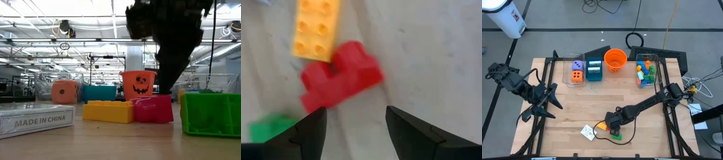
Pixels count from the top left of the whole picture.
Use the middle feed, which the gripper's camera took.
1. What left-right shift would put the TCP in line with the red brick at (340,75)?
left 1.1 centimeters
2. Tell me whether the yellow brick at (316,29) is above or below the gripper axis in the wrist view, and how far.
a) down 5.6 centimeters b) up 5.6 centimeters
b) up 5.6 centimeters
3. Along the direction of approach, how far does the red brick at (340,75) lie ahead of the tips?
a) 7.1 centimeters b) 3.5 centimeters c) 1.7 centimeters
c) 1.7 centimeters
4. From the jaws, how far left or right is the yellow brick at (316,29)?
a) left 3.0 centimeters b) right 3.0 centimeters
a) left 3.0 centimeters
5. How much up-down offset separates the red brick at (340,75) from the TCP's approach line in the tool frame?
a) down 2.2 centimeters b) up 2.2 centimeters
b) up 2.2 centimeters
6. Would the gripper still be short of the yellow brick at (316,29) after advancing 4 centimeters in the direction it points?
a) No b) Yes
a) No
